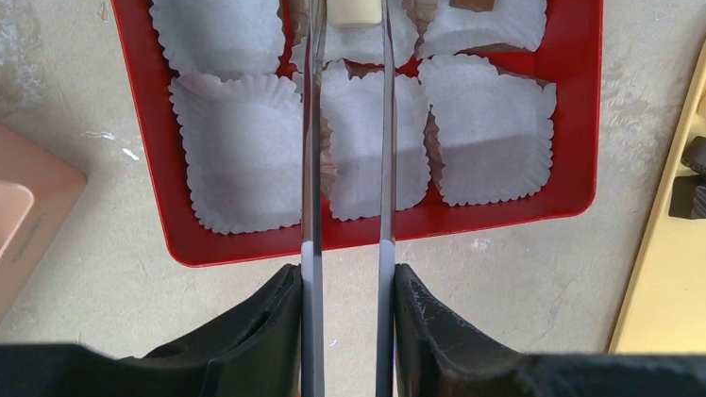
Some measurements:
Of the two sideways gaps around the red box at (563, 63), is the gap to the left border the larger one?
Yes
If someone crossed the brown rectangular chocolate at (480, 1) over to the gripper's opposite side, would it move right or left as seen by the camera?
Left
If you average the pixel positions of the white chocolate at (355, 4) and the brown rectangular chocolate at (480, 1), is the result to the right or left of the brown rectangular chocolate at (480, 1)?
Left
